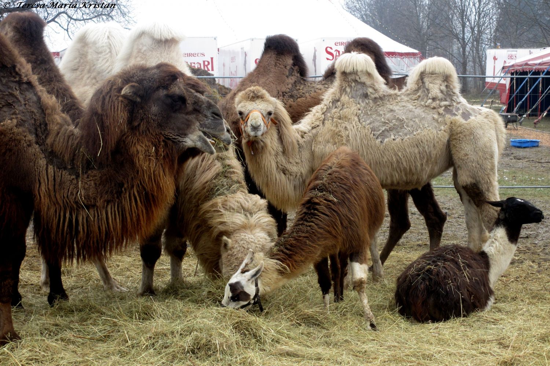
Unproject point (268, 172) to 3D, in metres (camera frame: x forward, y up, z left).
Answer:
(5.81, 0.12, 0.07)

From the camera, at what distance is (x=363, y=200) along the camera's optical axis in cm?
481

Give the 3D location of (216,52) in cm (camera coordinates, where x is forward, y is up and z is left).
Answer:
(1619, 379, 169)

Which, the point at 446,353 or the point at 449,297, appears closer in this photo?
the point at 446,353

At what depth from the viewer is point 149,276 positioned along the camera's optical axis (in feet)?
17.8

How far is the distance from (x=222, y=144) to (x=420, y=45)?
38537 mm

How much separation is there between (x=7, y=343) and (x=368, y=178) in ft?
10.4

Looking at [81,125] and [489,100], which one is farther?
[489,100]

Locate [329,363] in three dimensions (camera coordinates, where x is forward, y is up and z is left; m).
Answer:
(3.72, -1.21, -0.36)

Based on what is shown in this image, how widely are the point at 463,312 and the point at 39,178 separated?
357cm

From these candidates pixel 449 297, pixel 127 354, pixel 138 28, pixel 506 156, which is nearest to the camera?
pixel 127 354

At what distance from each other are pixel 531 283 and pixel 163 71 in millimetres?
4339

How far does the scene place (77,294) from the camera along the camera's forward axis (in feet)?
18.5

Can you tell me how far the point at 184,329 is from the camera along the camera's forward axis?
13.2 feet

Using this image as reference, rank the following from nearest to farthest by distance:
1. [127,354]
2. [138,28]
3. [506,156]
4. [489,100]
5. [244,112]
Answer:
[127,354] < [244,112] < [138,28] < [506,156] < [489,100]

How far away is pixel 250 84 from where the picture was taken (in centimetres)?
715

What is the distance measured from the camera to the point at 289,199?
5.94 m

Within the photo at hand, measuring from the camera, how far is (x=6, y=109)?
4094 millimetres

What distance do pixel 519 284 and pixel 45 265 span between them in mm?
4988

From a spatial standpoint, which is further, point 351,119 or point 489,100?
point 489,100

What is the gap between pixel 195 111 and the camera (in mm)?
4195

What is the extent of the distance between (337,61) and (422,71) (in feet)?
3.18

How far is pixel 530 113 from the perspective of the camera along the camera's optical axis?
69.2 feet
